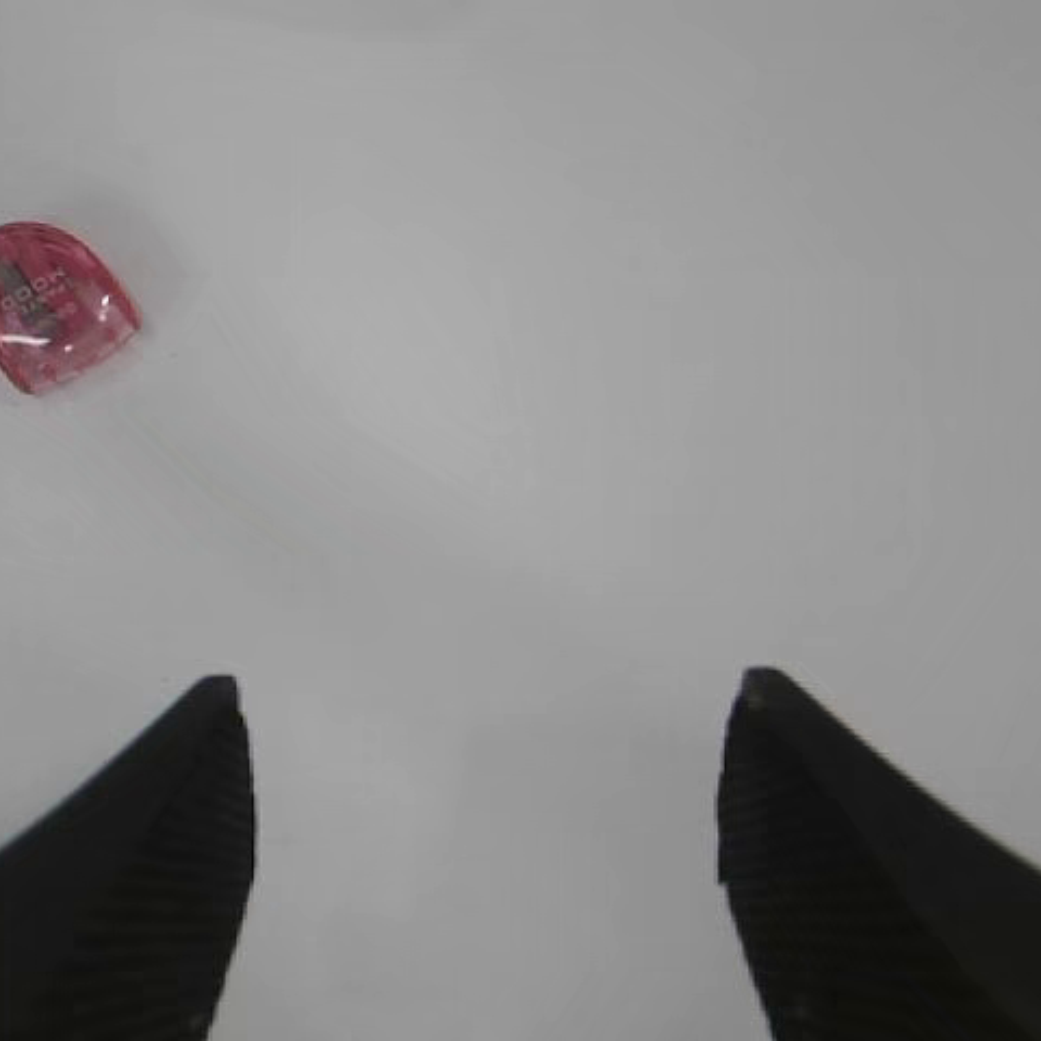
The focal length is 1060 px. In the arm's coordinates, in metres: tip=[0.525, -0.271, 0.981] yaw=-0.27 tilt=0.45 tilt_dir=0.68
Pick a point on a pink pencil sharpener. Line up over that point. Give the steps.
Pink pencil sharpener: pixel (48, 313)
Where the gripper would land: (289, 526)
Gap right in the image ≈ -0.062 m
Gap up in the image ≈ 0.059 m
Image right, in the arm's axes = (cos(yaw), sin(yaw)) = (cos(-0.27), sin(-0.27)) = (0.964, -0.267)
Image up, in the arm's axes = (-sin(yaw), cos(yaw)) = (0.267, 0.964)
Move = gap right · image right + gap up · image up = -0.062 · (0.964, -0.267) + 0.059 · (0.267, 0.964) = (-0.044, 0.073) m
Target = tip + move = (0.525, -0.271) + (-0.044, 0.073) = (0.481, -0.198) m
Length of the move = √((-0.044)² + 0.073²) = 0.085 m
Lined up to begin with (within 0.02 m)? 0.085 ≥ 0.02, so no
